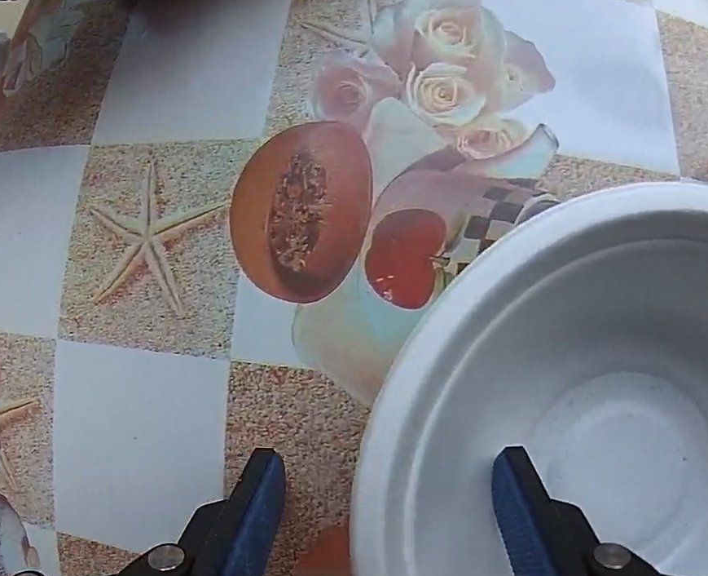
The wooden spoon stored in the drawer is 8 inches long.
Input: How far off is point <271, 135> from whoever took this picture?
Output: It's roughly 14.4 centimetres from the lens.
Input: Could you tell me how far apart point <367, 70> and the spot near <172, 414> really are?
Output: Looks like 11.7 centimetres.
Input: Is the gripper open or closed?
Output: The gripper is open, with a clear gap between its two fingers.
Input: Distance of the spot near <172, 414> from the lens?
Output: Approximately 13.6 centimetres.
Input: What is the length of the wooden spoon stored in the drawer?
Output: 8 inches
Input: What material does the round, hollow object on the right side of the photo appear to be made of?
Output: It appears to be made of molded paper pulp or a similar disposable material.
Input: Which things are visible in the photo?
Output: The photo shows a white bowl, a patterned surface printed with starfish, roses and fruit, and two blue and black gripper fingers.
Input: Between point <108, 438> and point <224, 558>, which is at greater depth?
Output: That's point <108, 438>.
